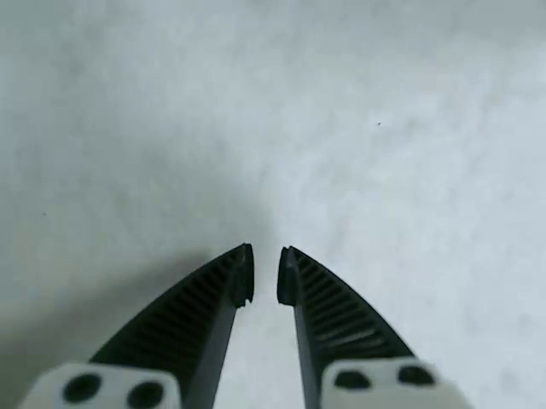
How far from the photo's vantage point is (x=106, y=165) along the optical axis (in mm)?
126

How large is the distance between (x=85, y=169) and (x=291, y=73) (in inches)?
3.04

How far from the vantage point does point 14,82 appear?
0.12 metres

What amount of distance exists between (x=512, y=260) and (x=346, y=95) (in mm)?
95

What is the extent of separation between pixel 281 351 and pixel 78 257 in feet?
0.24

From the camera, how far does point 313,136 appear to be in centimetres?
14.0

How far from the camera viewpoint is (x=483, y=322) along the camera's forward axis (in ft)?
0.51

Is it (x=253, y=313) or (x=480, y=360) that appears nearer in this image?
(x=253, y=313)

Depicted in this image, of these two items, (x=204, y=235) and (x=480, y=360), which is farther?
(x=480, y=360)

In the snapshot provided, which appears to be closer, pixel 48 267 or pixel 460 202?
pixel 48 267

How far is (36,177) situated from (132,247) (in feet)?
0.12

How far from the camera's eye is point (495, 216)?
155mm

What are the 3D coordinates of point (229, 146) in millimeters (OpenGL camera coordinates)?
(-17, 21, -134)

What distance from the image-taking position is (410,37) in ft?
0.48

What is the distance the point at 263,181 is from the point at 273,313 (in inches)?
1.84

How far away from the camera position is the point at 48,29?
123mm

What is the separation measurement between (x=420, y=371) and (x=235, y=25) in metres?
0.12

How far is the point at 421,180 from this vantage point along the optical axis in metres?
0.15

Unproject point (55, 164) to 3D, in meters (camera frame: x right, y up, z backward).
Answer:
(-0.071, 0.013, -0.123)

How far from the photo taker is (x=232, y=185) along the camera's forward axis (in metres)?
0.13

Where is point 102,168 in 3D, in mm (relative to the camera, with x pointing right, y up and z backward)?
(-57, 12, -126)
